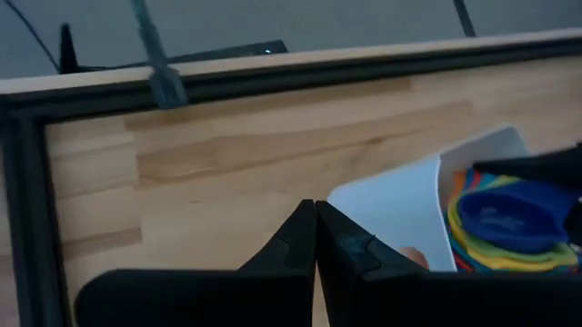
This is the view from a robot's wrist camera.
Camera-to-point at [393, 147] range? Reply in plain English. As far as I can tell, the point at [393, 147] is 0.306 m from the camera.
Camera-to-point at [87, 19] range? Reply in plain English. As far as I can tell, the point at [87, 19] is 0.954 m from the camera.
Camera-to-point at [276, 245] range? Reply in plain English. As far as I can tell, the point at [276, 245] is 0.069 m from the camera.
Camera-to-point at [183, 19] range? Reply in plain English. As far as I can tell, the point at [183, 19] is 1.021 m from the camera.
Camera-to-point at [91, 88] range? Reply in plain English. As far as I can tell, the point at [91, 88] is 0.233 m from the camera.
Camera-to-point at [484, 102] range? Reply in plain English. As far as I can tell, the point at [484, 102] is 0.350 m from the camera.
